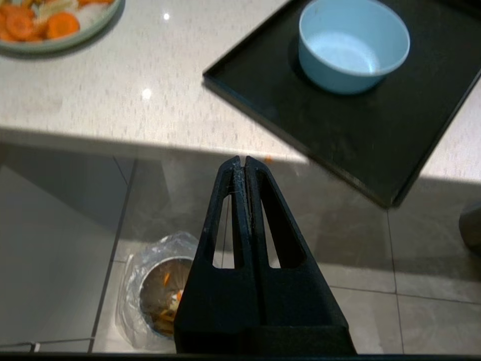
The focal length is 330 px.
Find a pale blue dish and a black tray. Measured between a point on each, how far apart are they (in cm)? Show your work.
Pale blue dish: at (353, 45), depth ≈ 39.5 cm
Black tray: at (344, 130), depth ≈ 35.4 cm
Offset across the image ≈ 11.5 cm
Depth offset = 39.5 − 35.4 = 4.1 cm
Distance = √(offset across the image² + depth offset²) = √(11.5² + 4.1²) = 12.2 cm
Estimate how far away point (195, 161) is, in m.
0.368
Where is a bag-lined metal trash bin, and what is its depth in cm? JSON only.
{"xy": [145, 280], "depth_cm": 80.2}
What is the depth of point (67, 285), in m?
0.723
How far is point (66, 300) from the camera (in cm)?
72.7
